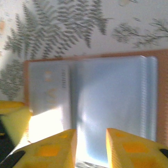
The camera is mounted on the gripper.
Input: How far is it from the point at column 4, row 30 over to the point at column 84, row 118?
a: 0.348 m
b: 0.685 m
c: 0.177 m
d: 1.349 m
Output: c
Input: Given 0.07 m, is the point at column 109, row 105 nearer the camera than that?
a: Yes
b: No
Output: b
Input: What's the camera depth reading for the point at column 61, row 104?
a: 0.140 m
b: 0.592 m
c: 0.288 m
Output: a
Input: In this picture, how far from the camera is the point at column 128, row 10?
a: 0.038 m
b: 0.207 m
c: 0.067 m
d: 0.118 m
Output: d
Input: What depth would a depth sensor at the camera report for the point at column 4, row 30?
a: 0.098 m
b: 0.203 m
Output: b
Input: From the camera's point of view, is the point at column 90, row 29 or the point at column 135, row 92 farther away?
a: the point at column 90, row 29
b: the point at column 135, row 92
Output: a
